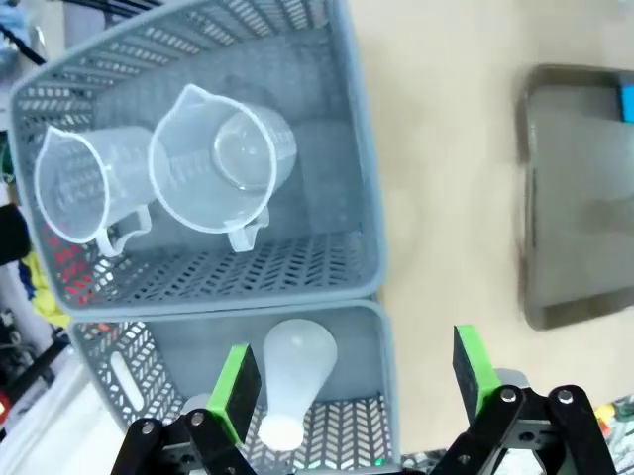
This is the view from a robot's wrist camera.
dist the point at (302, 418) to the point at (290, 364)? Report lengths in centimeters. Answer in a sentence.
Taking depth into account, the point at (302, 418) and the point at (290, 364) are 6.0 cm apart.
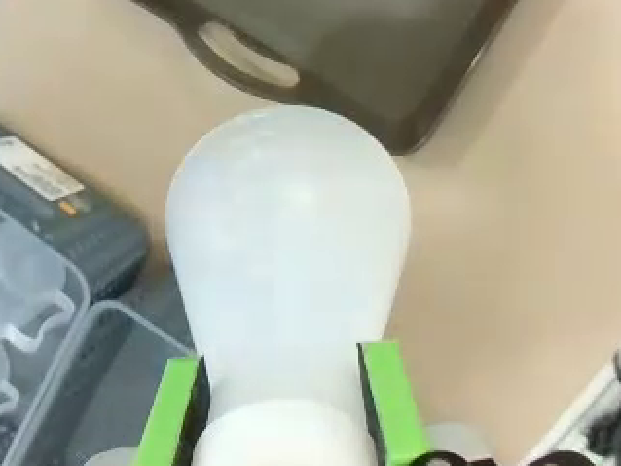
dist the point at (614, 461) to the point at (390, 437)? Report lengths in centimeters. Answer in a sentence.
Taking depth into account, the point at (614, 461) and the point at (390, 437) are 66.5 cm apart.
